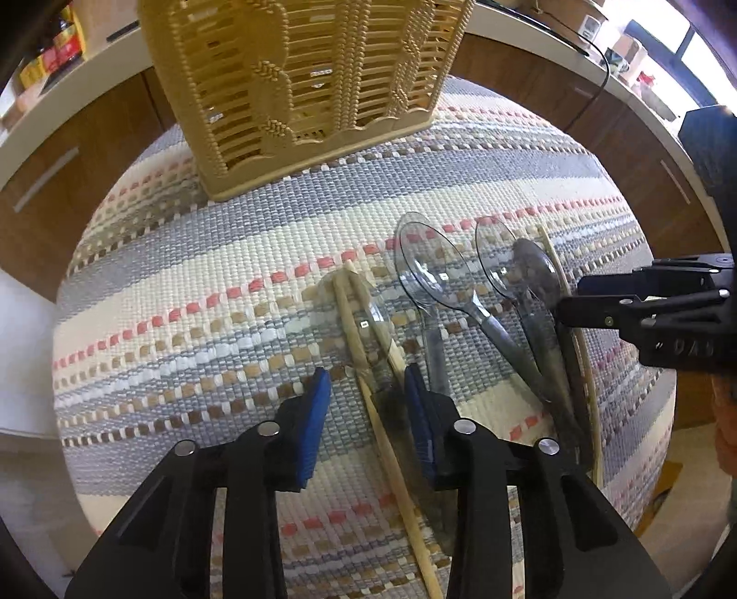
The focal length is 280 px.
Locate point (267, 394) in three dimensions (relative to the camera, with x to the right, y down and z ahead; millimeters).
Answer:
(-49, 43, 125)

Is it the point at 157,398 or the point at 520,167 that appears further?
the point at 520,167

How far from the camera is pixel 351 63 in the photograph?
10.9cm

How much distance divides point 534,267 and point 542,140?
0.579 feet

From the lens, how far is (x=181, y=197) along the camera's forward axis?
0.504 feet

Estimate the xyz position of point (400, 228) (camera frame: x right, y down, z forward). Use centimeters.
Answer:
(1.8, -4.5, 16.1)

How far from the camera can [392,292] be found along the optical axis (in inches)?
5.83

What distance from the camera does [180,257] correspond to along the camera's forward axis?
0.464 ft

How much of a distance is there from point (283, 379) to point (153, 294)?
0.317 feet

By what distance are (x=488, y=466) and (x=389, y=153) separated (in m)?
0.192

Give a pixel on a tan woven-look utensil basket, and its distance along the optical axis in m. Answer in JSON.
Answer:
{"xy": [299, 93], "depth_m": 0.115}

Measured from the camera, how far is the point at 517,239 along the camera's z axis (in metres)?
0.171

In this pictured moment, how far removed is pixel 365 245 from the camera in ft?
0.509

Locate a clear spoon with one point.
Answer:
[368,322]

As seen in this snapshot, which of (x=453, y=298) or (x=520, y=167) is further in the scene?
(x=520, y=167)

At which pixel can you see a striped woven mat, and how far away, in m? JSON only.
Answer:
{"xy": [207, 285], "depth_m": 0.138}

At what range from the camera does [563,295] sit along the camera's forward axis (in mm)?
161

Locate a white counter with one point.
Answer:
(529, 32)

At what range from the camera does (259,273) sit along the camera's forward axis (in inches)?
5.66

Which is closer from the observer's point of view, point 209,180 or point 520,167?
point 209,180

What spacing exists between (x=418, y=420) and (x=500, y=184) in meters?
0.183
